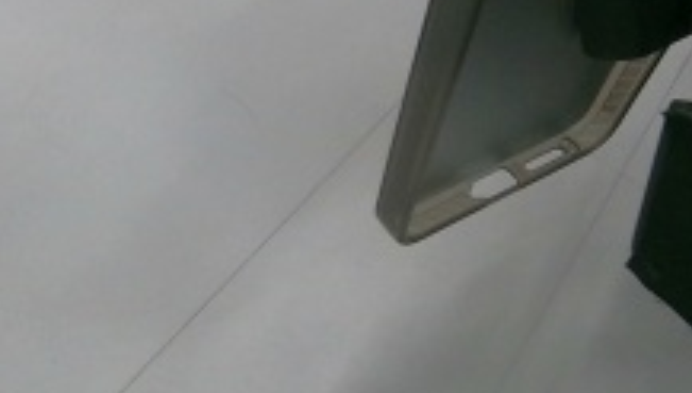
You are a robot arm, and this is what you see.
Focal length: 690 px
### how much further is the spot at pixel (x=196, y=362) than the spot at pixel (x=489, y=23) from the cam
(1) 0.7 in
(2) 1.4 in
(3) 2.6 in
3

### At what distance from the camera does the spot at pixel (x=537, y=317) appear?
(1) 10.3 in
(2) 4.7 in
1

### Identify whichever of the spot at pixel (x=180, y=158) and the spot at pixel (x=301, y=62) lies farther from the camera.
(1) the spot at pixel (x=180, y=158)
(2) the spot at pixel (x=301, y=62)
2

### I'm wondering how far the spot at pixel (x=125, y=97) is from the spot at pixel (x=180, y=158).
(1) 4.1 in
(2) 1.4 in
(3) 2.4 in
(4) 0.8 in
2

